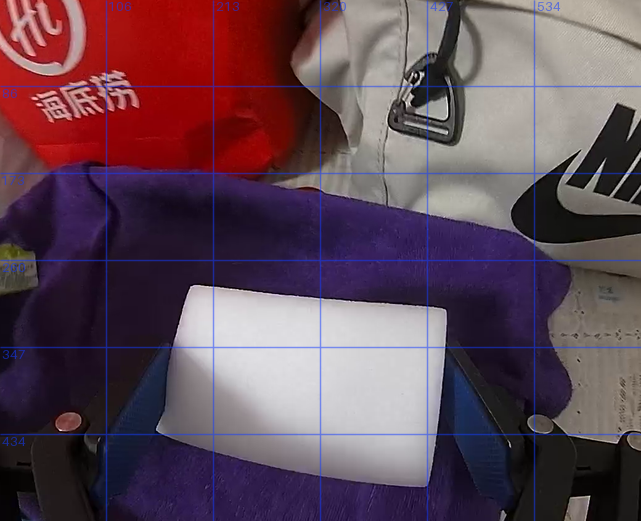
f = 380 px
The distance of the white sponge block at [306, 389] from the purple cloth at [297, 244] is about eleven centimetres.
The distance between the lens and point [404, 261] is eighteen centimetres.
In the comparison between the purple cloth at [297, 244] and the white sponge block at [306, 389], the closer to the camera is the white sponge block.
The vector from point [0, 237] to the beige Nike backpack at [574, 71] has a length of thirty-six centimetres.
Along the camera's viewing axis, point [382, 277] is eighteen centimetres out.
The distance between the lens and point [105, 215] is twenty-four centimetres.
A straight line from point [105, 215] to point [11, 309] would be eleven centimetres long.
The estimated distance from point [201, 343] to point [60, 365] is fifteen centimetres.
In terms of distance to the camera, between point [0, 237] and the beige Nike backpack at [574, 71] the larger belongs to point [0, 237].
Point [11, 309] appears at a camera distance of twenty-one centimetres.
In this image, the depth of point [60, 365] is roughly nineteen centimetres.
